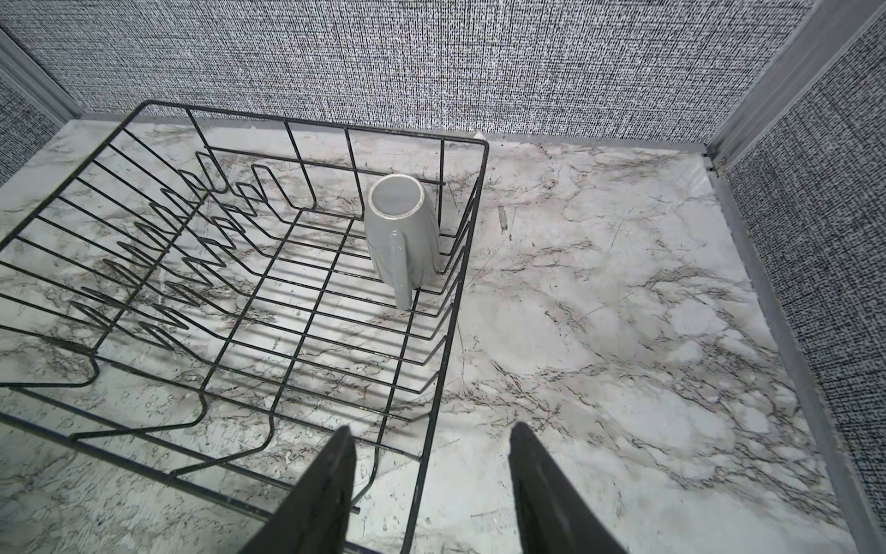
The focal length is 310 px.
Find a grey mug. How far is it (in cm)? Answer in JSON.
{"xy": [400, 230], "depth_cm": 27.8}
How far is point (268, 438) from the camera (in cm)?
30.7
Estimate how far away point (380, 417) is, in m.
0.315
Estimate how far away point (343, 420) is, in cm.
31.5
